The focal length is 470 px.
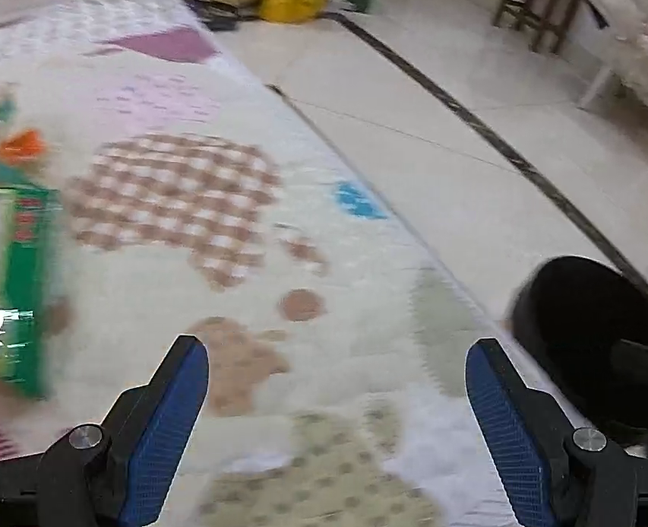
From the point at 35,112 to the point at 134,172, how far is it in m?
0.120

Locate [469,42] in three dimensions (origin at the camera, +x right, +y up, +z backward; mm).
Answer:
(714, 1077, -2035)

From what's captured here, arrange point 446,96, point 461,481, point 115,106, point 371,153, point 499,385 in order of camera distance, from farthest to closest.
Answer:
point 446,96
point 371,153
point 115,106
point 461,481
point 499,385

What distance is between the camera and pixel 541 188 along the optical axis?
4.148 feet

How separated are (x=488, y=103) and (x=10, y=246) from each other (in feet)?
5.516

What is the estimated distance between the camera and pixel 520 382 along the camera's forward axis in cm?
9.2

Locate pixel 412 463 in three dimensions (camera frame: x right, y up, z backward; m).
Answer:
(0.037, -0.086, -0.185)

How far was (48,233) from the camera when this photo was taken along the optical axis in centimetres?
20.4

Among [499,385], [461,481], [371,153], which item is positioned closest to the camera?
[499,385]

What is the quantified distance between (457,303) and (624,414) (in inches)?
7.91

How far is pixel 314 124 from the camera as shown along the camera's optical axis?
4.074 ft

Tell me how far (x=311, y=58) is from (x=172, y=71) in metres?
1.287

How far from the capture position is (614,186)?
1394 millimetres

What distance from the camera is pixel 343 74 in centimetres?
148.5

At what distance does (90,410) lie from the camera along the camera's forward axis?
0.173 m

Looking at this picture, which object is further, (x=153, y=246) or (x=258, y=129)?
(x=258, y=129)

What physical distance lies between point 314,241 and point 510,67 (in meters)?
2.083

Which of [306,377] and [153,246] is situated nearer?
[306,377]

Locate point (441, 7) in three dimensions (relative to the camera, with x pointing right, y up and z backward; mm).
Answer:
(678, 1469, -2361)

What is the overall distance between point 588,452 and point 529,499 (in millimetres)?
13

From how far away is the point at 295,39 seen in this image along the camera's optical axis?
63.78 inches

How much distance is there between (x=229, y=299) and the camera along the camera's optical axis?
22.5cm

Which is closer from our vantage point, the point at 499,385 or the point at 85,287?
the point at 499,385
